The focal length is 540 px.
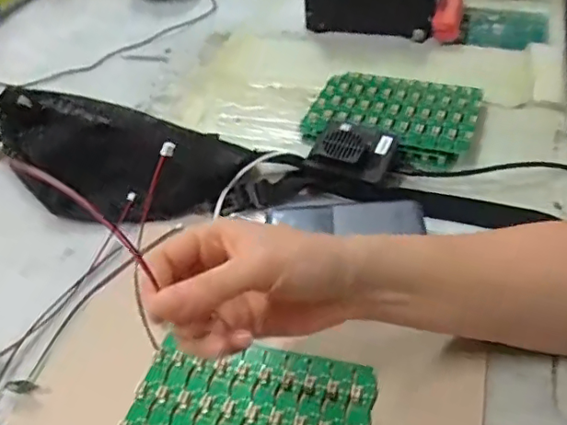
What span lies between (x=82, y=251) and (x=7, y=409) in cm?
15.9

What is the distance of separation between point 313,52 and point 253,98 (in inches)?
5.62

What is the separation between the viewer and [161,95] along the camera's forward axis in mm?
705

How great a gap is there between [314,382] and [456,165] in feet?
0.892

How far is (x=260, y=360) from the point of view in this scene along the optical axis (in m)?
0.409

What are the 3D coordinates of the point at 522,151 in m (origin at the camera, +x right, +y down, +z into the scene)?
(0.245, -0.063, 0.550)

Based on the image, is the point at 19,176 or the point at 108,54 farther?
the point at 108,54

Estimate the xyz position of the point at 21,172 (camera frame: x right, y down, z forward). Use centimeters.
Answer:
(-27.4, -4.2, 58.1)

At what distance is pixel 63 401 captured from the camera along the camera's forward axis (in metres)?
0.404

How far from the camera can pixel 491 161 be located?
53.6 centimetres

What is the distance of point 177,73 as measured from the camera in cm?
73.1

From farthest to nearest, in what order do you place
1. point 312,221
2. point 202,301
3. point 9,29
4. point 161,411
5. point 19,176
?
point 9,29
point 19,176
point 312,221
point 161,411
point 202,301

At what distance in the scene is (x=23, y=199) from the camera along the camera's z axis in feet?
1.849

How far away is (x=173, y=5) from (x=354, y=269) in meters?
0.690

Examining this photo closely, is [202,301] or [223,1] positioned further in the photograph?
[223,1]

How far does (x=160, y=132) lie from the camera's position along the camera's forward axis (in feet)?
1.833

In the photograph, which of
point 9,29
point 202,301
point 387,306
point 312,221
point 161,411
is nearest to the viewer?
point 202,301

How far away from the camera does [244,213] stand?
20.87 inches

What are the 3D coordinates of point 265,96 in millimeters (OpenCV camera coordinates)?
(-22, -145, 680)

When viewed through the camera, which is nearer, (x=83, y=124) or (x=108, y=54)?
(x=83, y=124)

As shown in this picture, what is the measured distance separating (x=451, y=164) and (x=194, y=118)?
31.2cm

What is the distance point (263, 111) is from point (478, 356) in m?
0.387

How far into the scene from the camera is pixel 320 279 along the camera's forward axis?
306 mm
